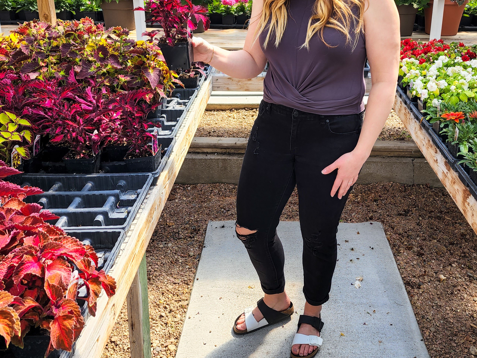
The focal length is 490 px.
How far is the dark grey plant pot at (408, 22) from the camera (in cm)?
472.7
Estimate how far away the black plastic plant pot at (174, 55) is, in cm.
214.3
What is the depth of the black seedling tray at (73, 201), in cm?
129.6
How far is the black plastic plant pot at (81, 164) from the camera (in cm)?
143.6
